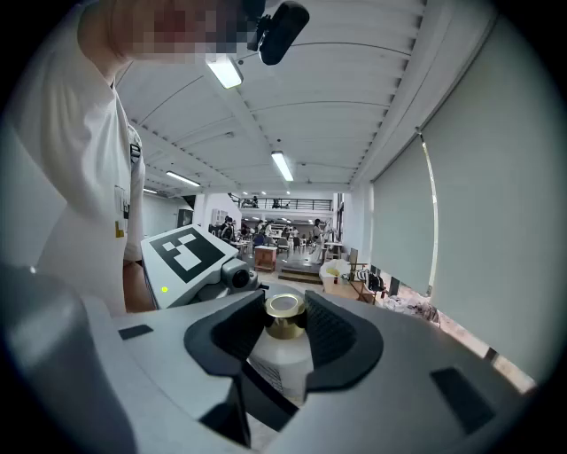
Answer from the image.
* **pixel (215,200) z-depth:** 5.37 meters
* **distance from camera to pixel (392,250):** 1.77 meters
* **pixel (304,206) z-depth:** 5.12 meters
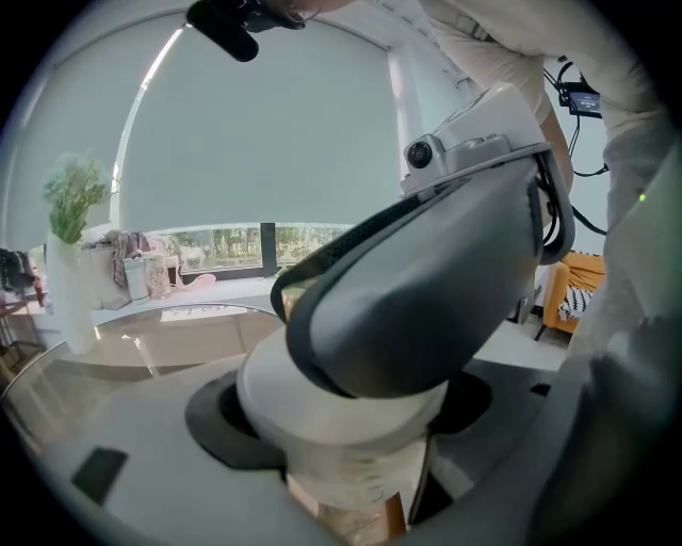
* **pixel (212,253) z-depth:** 0.84 meters
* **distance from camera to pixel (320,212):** 0.85 meters
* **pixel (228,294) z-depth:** 0.58 meters
